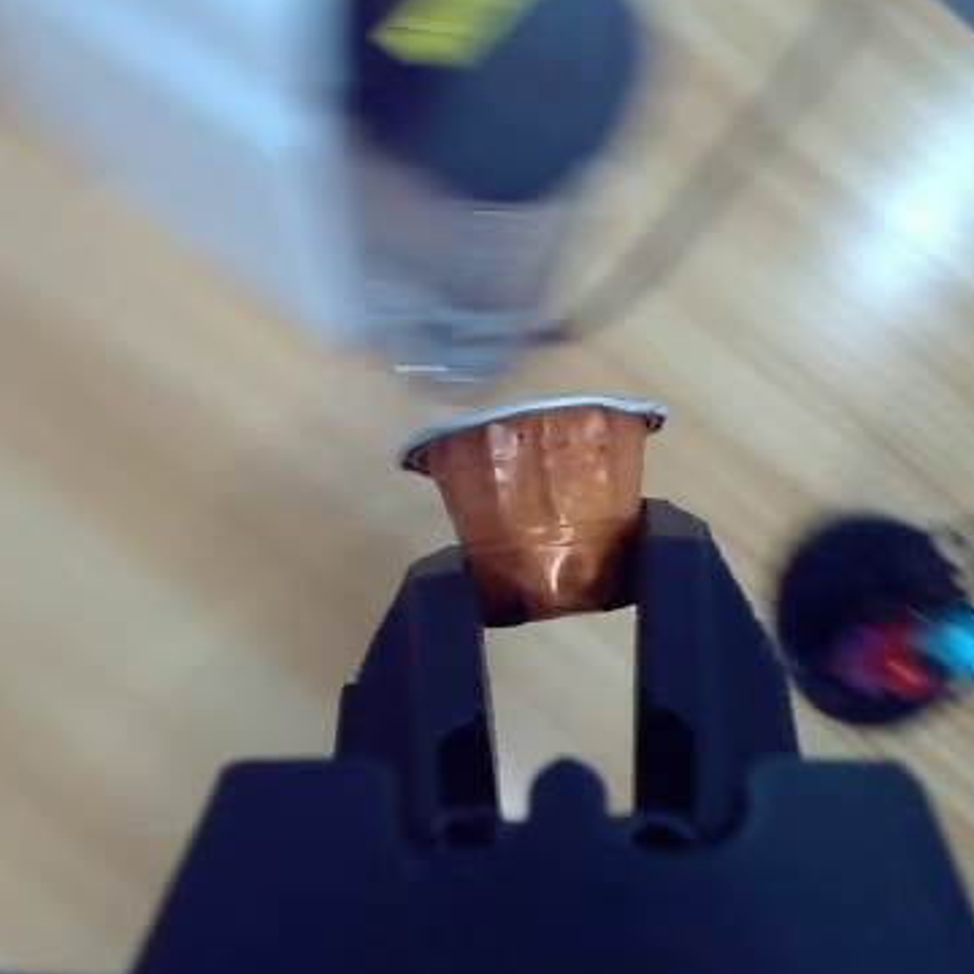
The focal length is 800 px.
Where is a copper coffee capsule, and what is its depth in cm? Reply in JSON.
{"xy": [534, 480], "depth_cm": 10.7}
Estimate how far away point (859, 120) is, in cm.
46.1
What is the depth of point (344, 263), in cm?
30.2
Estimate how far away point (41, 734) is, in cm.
32.6
